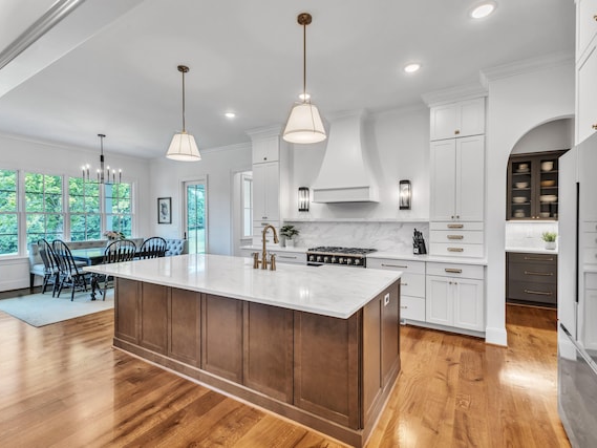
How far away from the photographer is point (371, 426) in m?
1.93

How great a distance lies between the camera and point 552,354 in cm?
303

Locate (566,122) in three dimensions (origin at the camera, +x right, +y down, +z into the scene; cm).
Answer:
(372, -142, 444)

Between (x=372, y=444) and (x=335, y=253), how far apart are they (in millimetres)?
2498

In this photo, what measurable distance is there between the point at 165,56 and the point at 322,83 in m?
1.60

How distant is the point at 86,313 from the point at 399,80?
4.88 metres

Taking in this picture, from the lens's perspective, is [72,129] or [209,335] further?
[72,129]

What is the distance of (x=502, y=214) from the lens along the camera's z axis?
3.27 meters

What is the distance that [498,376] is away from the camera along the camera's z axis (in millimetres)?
2621

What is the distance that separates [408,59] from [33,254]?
22.4 ft

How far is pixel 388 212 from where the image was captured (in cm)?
450

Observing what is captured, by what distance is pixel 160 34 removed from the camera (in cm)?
252

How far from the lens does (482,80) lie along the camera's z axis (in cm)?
334

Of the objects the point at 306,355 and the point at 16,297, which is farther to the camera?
the point at 16,297

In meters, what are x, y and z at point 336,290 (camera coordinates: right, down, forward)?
(0.24, 0.42, 2.00)

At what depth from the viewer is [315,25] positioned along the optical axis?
8.00 feet

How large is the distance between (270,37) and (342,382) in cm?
260

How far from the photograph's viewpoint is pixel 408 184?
429cm

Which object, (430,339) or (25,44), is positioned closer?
(25,44)

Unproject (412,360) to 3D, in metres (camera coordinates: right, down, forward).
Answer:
(1.04, 1.24, 2.90)

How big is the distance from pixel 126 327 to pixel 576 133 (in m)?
3.86

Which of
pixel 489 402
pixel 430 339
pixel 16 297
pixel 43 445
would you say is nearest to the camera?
pixel 43 445

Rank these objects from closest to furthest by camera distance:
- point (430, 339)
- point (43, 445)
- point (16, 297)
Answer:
point (43, 445) < point (430, 339) < point (16, 297)
